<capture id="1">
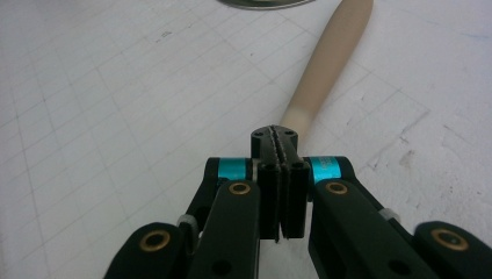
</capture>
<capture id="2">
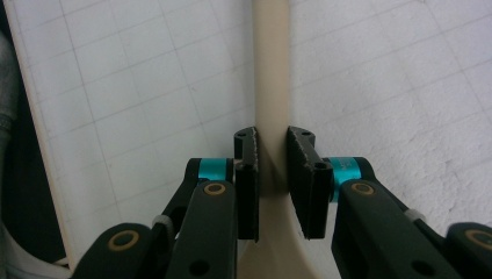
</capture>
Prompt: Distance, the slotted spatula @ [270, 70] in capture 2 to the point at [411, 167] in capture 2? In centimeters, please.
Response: 7.4 cm

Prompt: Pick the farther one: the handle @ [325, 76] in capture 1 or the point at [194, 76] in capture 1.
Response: The point at [194, 76] in capture 1

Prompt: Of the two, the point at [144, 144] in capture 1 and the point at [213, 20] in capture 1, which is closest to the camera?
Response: The point at [144, 144] in capture 1

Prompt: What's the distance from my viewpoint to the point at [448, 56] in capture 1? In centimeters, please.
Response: 15.1 cm

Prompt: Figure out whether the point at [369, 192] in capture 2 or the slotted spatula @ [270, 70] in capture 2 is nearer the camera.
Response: The point at [369, 192] in capture 2

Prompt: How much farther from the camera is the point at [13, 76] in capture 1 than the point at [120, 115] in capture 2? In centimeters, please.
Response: 10.3 cm

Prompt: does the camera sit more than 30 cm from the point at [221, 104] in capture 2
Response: No

